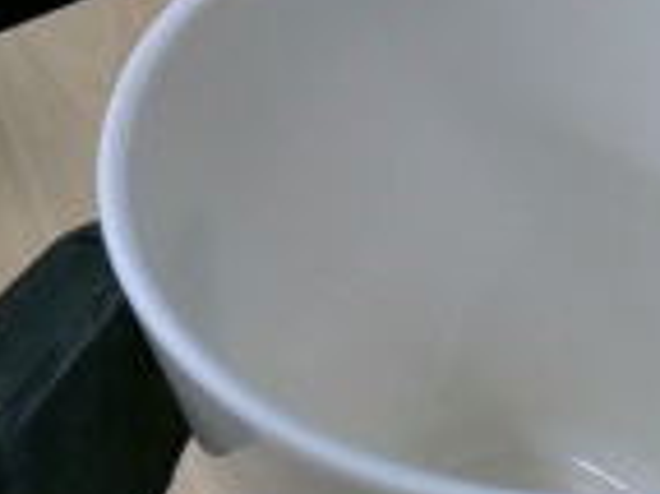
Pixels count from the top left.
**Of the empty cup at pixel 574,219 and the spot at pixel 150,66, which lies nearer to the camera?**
the spot at pixel 150,66

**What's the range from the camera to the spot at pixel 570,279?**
approximately 11.6cm

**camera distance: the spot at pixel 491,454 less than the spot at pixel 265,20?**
no

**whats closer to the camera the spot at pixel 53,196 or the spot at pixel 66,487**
the spot at pixel 66,487

